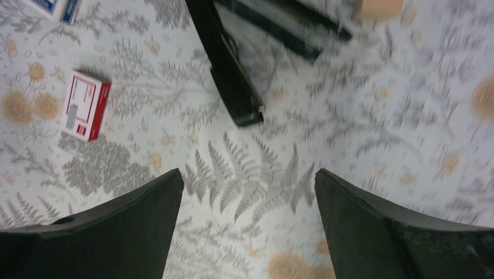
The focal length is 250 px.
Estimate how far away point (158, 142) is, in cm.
27.6
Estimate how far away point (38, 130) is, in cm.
29.4
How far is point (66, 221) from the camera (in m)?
0.07
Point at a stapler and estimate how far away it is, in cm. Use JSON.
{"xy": [300, 27], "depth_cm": 23.0}
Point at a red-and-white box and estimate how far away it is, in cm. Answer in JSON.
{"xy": [88, 90], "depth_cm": 25.7}
